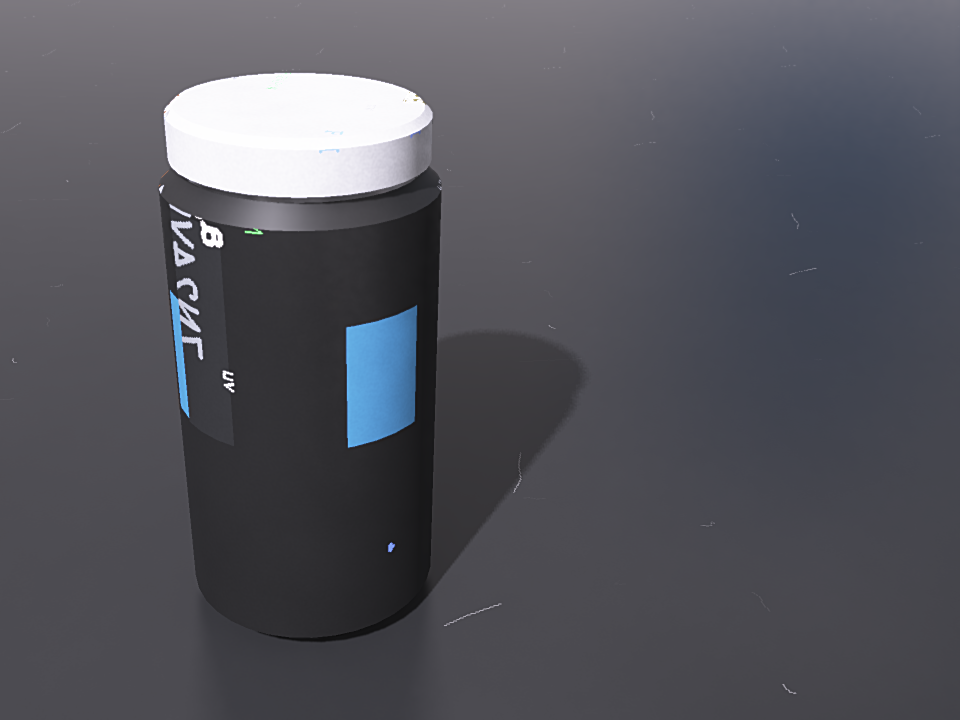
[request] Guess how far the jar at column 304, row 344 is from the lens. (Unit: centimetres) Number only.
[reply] 25.9
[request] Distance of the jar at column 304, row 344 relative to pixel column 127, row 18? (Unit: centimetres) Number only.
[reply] 93.0
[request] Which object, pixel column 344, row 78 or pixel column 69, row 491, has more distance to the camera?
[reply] pixel column 69, row 491
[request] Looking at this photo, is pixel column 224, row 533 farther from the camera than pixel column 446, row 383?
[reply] no
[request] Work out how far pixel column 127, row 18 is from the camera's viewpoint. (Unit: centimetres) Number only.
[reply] 107.3
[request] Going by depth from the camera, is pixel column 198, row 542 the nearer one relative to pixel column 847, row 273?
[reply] yes
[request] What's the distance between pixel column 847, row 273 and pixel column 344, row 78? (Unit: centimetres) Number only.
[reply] 36.2
